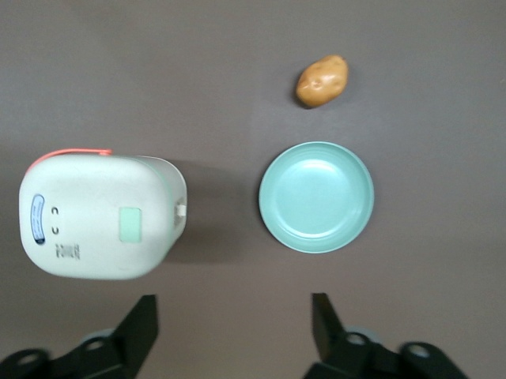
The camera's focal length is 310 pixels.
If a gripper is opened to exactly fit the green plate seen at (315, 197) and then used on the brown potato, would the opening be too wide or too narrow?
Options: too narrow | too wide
too wide
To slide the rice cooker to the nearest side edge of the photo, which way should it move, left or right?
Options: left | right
left
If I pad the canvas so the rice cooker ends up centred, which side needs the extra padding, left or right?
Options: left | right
left
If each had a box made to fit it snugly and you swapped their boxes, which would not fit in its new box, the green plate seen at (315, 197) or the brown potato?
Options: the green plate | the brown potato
the green plate
